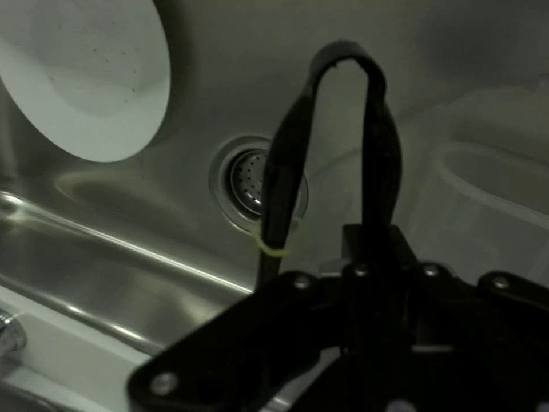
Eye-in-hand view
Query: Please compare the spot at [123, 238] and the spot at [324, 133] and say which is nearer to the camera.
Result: spot at [324, 133]
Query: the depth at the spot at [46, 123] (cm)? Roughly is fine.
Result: 47
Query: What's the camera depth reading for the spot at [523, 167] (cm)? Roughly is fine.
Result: 34
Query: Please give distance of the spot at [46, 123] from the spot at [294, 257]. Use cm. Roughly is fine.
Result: 31
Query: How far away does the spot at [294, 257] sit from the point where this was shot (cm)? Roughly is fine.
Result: 47
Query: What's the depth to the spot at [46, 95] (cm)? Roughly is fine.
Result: 46
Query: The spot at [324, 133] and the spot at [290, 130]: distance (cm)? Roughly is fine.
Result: 26
